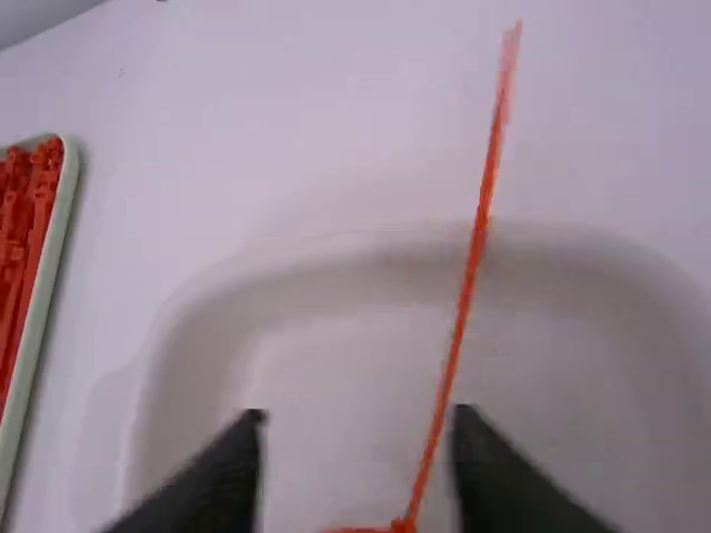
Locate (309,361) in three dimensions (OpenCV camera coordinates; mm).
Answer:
(-20, 38, 186)

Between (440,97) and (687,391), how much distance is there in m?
0.153

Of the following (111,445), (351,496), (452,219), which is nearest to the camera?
(351,496)

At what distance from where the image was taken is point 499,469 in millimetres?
66

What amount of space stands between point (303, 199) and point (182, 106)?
0.407ft

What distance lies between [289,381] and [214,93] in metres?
0.185

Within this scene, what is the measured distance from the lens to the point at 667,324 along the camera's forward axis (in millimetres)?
115

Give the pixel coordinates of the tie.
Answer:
[467, 279]

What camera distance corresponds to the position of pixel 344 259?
0.159m

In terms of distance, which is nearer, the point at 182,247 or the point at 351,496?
the point at 351,496

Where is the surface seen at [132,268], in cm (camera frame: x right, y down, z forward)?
(-12.9, -0.2, 24.9)

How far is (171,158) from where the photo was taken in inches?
10.40

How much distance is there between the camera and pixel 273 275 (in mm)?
170

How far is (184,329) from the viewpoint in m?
0.176

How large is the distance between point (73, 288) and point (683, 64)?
327 mm

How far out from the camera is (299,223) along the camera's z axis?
0.700 ft

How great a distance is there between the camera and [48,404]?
24.3 centimetres

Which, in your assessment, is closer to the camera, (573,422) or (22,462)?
(573,422)
